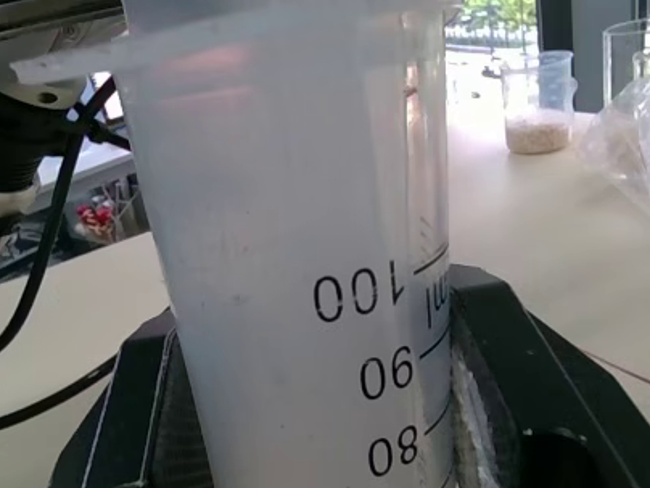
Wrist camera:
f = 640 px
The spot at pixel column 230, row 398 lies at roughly 3 inches from the camera.
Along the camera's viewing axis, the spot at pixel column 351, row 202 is 3 inches out.
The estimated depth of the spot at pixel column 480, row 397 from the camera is 3 inches.
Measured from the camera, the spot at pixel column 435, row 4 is 3 inches away.
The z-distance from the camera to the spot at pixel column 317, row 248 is 3 inches.
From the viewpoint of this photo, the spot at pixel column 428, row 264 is 3 inches away.
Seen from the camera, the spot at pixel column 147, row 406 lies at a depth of 3 inches.
